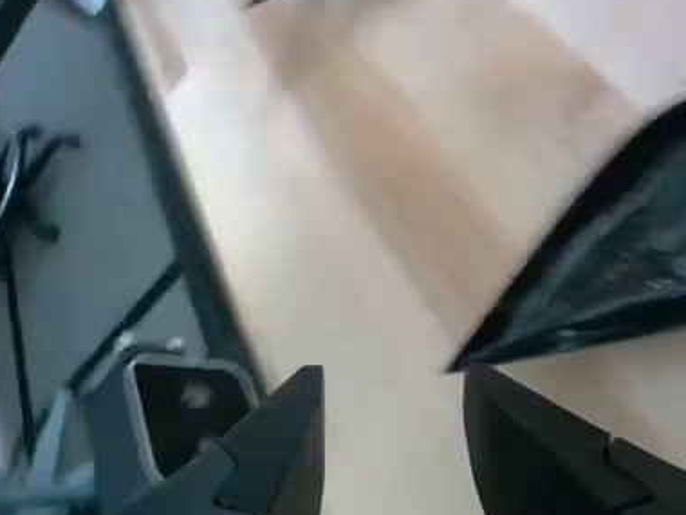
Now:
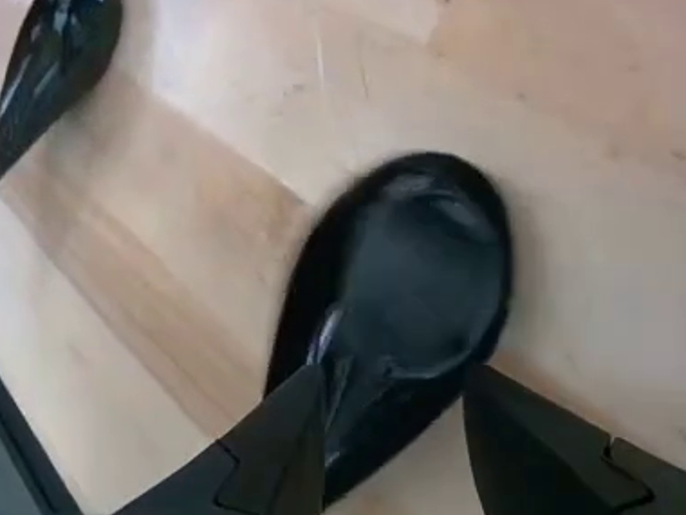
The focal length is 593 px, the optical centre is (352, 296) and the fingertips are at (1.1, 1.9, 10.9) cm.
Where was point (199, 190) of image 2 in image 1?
[492, 59]
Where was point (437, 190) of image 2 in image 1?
out of view
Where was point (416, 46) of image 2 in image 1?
out of view
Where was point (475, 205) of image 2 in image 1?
out of view
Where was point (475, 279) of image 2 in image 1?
out of view
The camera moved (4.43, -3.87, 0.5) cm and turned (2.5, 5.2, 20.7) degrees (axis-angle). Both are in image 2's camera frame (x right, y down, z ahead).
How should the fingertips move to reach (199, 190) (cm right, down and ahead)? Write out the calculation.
In image 1: (492, 59)
Lens distortion: small
Corrected for the turn = (492, 59) rotated by (-2.5, -5.2, -20.7) degrees = (350, 67)
Parallax in x = 350 - 199 = 151 px
Pixels from centre = 350 - 352 = -2 px
Depth = (focal length * move right - pixels from centre * move ahead) / parallax = (593 * 4.43 - (-2) * 0.5) / 151 = (2626.99 - (-1)) / 151 = 2627.99 / 151 = 17.4 cm
Right of the camera = (x - centre x) * depth / focal length = (199 - 352) * 17.4 / 593 = -4.5 cm
Down from the camera = (y - centre y) * depth / focal length = (190 - 296) * 17.4 / 593 = -3.1 cm
From the fingertips = (right, down, depth) - fingertips = (-4.5, -3.1, 17.4) - (1.1, 1.9, 10.9) = (-5.6, -5.0, 6.5) cm
Between the fingers? no
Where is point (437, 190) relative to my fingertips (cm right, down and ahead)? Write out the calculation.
In image 1: out of view, so can't triangulate
Estimated depth: about 11.9 cm
Right of the camera = (x - centre x) * depth / focal length = (437 - 352) * 11.9 / 593 = 1.7 cm
Down from the camera = (y - centre y) * depth / focal length = (190 - 296) * 11.9 / 593 = -2.1 cm
From the fingertips = (right, down, depth) - fingertips = (1.7, -2.1, 11.9) - (1.1, 1.9, 10.9) = (0.6, -4.0, 1.0) cm
Between the fingers? no
